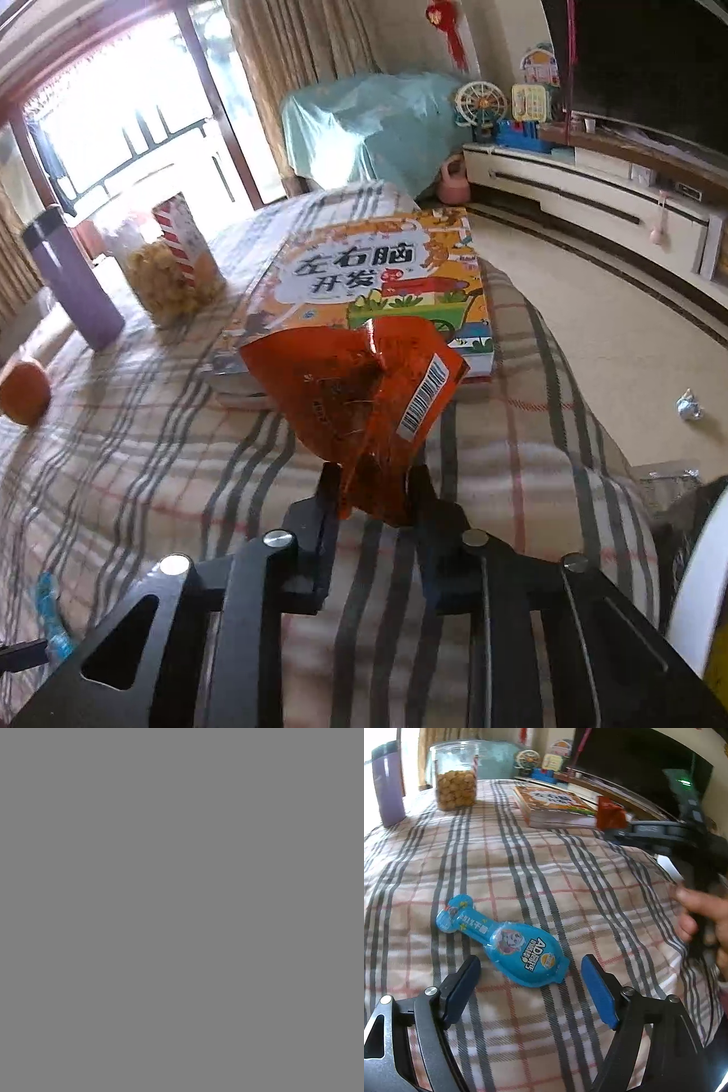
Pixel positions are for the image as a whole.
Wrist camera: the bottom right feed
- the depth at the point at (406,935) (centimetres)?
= 10.8
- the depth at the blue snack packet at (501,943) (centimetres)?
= 10.6
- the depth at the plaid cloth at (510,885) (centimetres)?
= 16.3
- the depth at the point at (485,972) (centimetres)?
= 11.3
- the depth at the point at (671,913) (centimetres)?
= 19.6
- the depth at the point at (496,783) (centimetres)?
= 41.8
